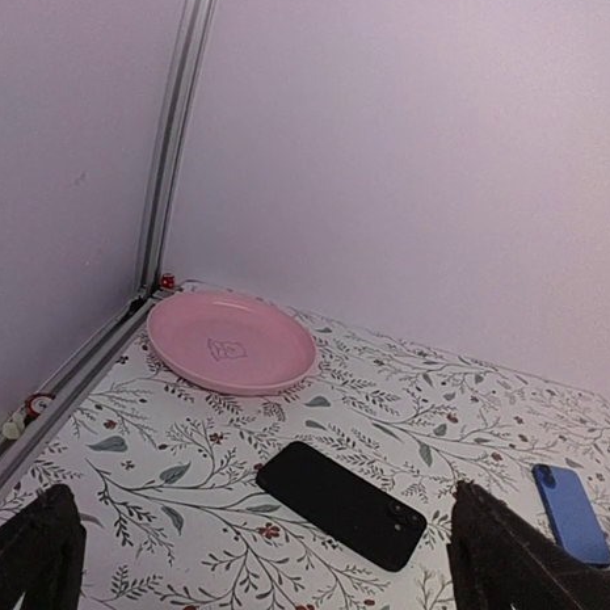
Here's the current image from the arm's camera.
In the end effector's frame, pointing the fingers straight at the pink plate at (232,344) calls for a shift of 1.6 in left and 7.9 in down.
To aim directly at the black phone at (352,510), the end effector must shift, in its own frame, down.
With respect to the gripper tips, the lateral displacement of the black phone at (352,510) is 2.8 in right.
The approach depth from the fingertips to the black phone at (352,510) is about 6.4 in.
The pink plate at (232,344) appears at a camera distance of 20.9 in.
